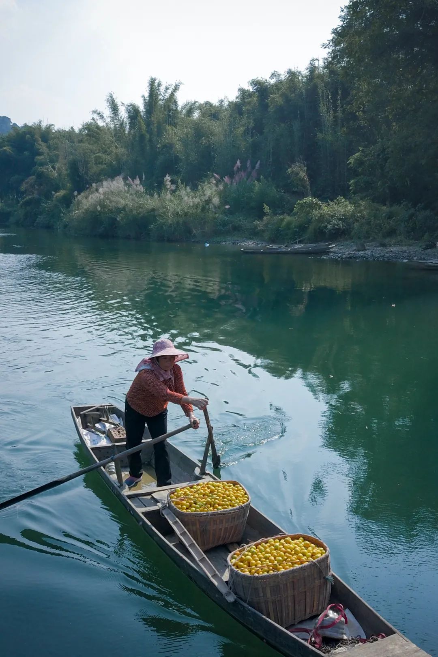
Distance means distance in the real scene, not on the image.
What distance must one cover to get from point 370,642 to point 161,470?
3246 millimetres

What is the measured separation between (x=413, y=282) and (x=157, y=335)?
1180cm

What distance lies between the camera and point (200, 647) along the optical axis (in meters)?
4.78

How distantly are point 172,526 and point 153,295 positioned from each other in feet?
51.4

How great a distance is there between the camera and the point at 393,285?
21812 mm

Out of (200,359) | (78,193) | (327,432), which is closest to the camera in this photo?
(327,432)

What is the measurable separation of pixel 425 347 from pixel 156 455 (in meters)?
9.25

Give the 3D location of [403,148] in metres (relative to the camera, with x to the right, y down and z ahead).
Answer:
(9.11, -8.89, 28.78)

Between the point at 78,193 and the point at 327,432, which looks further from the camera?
the point at 78,193

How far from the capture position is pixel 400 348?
13.9 metres

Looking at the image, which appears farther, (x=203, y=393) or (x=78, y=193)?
(x=78, y=193)

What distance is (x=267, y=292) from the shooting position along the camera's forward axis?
70.5 feet

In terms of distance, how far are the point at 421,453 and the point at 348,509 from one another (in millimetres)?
2105

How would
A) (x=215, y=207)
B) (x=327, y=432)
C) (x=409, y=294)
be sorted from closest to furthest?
(x=327, y=432), (x=409, y=294), (x=215, y=207)

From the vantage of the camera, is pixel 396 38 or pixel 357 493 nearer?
pixel 357 493

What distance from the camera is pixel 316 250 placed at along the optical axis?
108 feet

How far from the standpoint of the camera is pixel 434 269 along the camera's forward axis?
24.9 meters

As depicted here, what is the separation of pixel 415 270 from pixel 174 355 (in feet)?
69.3

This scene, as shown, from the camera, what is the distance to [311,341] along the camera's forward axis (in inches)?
573

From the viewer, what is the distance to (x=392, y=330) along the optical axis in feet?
50.7

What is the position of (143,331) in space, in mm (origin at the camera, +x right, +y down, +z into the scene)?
(-1985, 90, 15273)

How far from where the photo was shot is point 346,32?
21.6 metres

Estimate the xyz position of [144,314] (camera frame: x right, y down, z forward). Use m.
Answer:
(-2.23, -0.41, 17.42)
